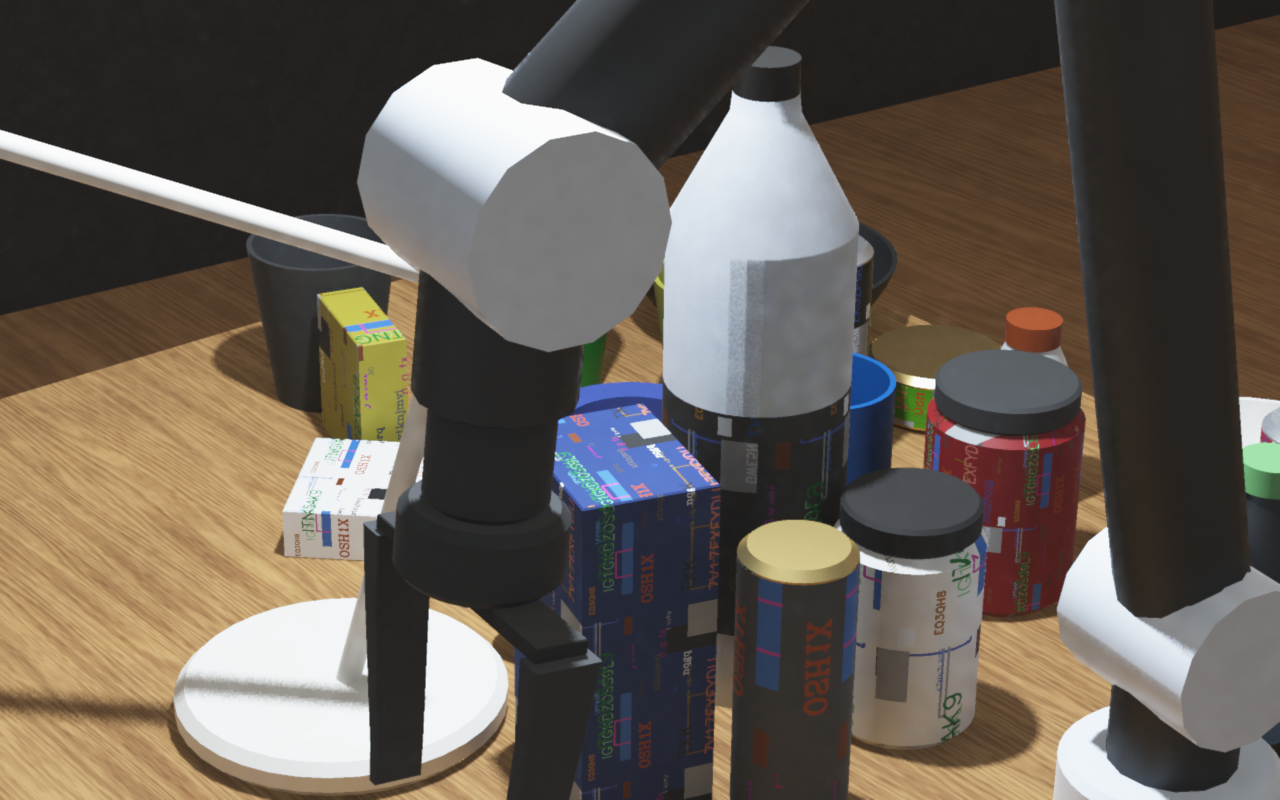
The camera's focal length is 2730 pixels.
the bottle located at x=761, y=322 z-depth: 1213 mm
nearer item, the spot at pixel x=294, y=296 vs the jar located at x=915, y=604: the jar located at x=915, y=604
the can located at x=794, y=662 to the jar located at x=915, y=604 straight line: 90 mm
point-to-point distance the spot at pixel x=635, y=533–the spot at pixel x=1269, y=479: 286 mm
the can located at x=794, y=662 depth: 1165 mm
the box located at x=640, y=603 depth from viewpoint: 1163 mm
